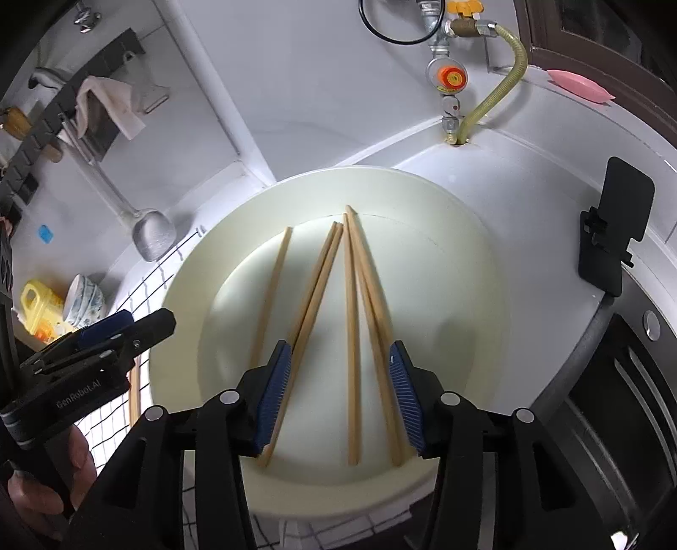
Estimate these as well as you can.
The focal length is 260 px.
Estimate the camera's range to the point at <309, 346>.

About 208 mm

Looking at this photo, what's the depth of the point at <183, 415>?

About 69 mm

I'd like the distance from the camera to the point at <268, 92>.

About 212 mm

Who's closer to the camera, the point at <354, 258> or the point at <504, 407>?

The point at <504, 407>

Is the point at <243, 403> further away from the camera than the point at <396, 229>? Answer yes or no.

No

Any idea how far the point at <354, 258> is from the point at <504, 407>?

About 185 mm

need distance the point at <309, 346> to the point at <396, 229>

About 137 mm

